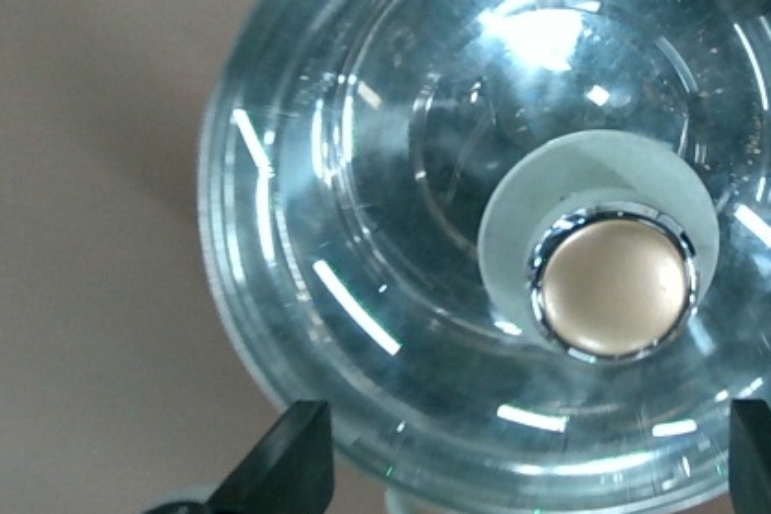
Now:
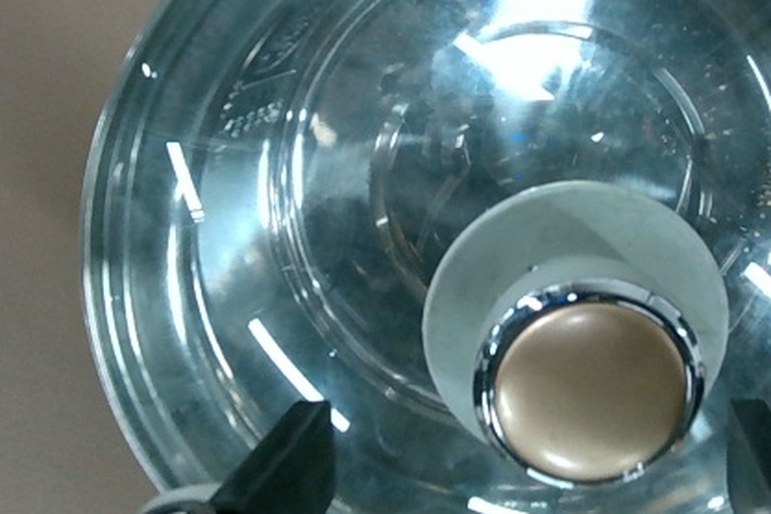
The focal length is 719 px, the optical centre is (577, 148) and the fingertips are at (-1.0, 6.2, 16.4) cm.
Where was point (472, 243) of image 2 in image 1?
[516, 181]
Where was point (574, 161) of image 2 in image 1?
[585, 118]
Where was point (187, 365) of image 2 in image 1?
[276, 291]
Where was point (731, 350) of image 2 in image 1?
[721, 261]
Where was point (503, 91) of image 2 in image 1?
[521, 59]
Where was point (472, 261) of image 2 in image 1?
[516, 195]
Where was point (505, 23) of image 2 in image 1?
out of view
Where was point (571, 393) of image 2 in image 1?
[599, 291]
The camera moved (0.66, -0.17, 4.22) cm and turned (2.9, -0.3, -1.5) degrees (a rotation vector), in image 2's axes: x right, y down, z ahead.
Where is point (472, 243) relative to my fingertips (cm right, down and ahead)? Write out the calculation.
Match in image 1: (516, 181)
Lens distortion: small
Corrected for the turn = (516, 181) rotated by (-2.9, 0.3, 1.5) degrees = (518, 216)
Shift in x = 518 - 472 = 46 px
Pixels from centre = 518 - 577 = -59 px
Depth = (focal length * move right - pixels from centre * move ahead) / shift = (719 * 0.66 - (-59) * 4.22) / 46 = (474.54 - (-248.98)) / 46 = 723.52 / 46 = 15.7 cm
Right of the camera = (x - centre x) * depth / focal length = (472 - 577) * 15.7 / 719 = -2.3 cm
Down from the camera = (y - centre y) * depth / focal length = (243 - 148) * 15.7 / 719 = 2.1 cm
From the fingertips = (right, down, depth) - fingertips = (-2.3, 2.1, 15.7) - (-1.0, 6.2, 16.4) = (-1.3, -4.1, -0.7) cm
Between the fingers? no
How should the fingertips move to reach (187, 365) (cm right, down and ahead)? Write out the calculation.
Match in image 1: (276, 291)
Lens distortion: small
Corrected for the turn = (276, 291) rotated by (-2.9, 0.3, 1.5) degrees = (273, 321)
Shift in x = 273 - 187 = 86 px
Pixels from centre = 273 - 577 = -304 px
Depth = (focal length * move right - pixels from centre * move ahead) / shift = (719 * 0.66 - (-304) * 4.22) / 86 = (474.54 - (-1282.88)) / 86 = 1757.42 / 86 = 20.4 cm
Right of the camera = (x - centre x) * depth / focal length = (187 - 577) * 20.4 / 719 = -11.1 cm
Down from the camera = (y - centre y) * depth / focal length = (365 - 148) * 20.4 / 719 = 6.2 cm
From the fingertips = (right, down, depth) - fingertips = (-11.1, 6.2, 20.4) - (-1.0, 6.2, 16.4) = (-10.1, 0.0, 4.0) cm
Between the fingers? no
